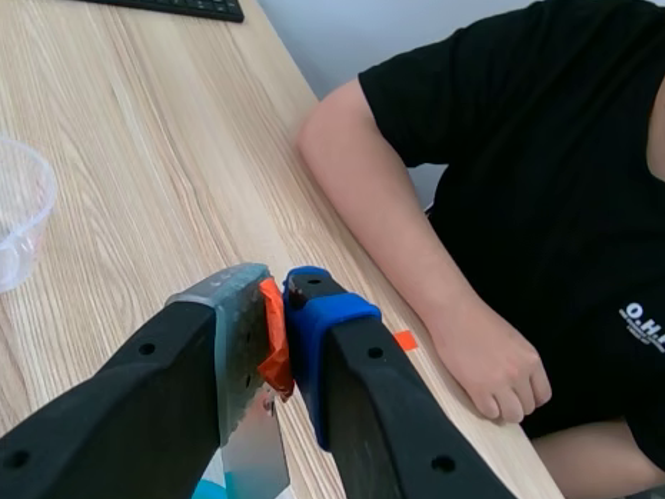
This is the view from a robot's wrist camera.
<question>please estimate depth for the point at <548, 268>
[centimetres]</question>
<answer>The camera is 57.4 cm from the point at <548, 268>.</answer>
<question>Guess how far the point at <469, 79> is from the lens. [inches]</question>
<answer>I'd say 22.4 in.</answer>
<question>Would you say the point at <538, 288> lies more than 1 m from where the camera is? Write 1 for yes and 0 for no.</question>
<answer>0</answer>
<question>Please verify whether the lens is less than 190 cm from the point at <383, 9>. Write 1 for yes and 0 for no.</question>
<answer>1</answer>
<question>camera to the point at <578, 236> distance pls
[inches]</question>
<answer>21.6 in or so.</answer>
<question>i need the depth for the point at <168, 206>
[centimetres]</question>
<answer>Roughly 52.2 cm.</answer>
